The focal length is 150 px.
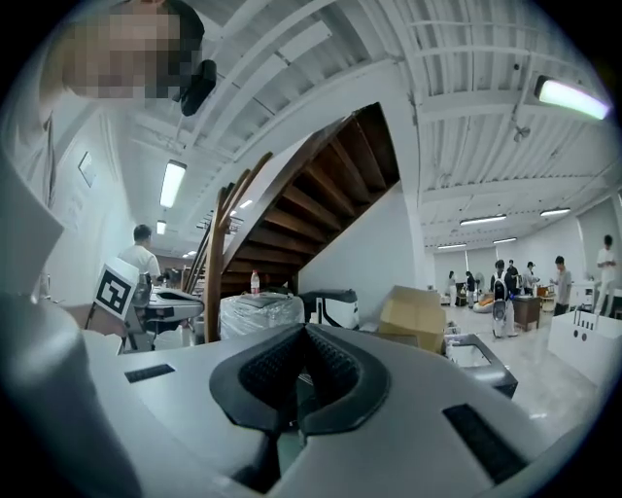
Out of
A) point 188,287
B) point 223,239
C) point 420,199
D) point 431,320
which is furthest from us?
point 188,287

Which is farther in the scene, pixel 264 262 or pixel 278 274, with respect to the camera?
pixel 278 274

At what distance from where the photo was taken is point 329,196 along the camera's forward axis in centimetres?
144.9

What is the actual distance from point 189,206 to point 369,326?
344.6 cm

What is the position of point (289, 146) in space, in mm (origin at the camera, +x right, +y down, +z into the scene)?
(-177, -880, 1088)

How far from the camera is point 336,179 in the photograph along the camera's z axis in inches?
54.01

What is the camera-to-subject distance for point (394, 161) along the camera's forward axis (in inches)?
55.41

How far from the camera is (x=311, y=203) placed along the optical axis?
1442mm

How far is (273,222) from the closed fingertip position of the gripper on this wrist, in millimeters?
1296

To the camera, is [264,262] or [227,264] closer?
[227,264]

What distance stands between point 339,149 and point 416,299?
1544 millimetres

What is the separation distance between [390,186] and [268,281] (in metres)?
2.060

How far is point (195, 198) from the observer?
201.1cm

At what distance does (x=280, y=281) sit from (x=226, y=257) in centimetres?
107.2

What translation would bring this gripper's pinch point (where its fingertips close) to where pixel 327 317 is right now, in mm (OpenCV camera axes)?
(192, 680, 1398)

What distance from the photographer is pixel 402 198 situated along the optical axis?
1.669m

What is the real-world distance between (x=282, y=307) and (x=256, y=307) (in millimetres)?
188

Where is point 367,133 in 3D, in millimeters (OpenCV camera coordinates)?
(526, -1058, 1078)

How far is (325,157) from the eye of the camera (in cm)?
108.4

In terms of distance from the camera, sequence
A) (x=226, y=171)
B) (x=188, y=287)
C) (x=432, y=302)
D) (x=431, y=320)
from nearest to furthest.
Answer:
(x=431, y=320) < (x=432, y=302) < (x=226, y=171) < (x=188, y=287)

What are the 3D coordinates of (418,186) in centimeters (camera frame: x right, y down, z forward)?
(138.5, -81.6, 154.0)

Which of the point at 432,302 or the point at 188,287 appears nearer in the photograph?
the point at 432,302

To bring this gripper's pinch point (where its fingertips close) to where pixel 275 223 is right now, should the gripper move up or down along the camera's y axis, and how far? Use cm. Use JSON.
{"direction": "up", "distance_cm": 30.4}

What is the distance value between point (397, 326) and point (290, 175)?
1.464 meters

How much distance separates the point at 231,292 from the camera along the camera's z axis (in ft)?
6.042

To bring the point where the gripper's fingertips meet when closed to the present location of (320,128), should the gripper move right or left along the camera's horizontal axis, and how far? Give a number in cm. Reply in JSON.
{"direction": "right", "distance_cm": 8.4}

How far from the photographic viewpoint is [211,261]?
1.445 metres
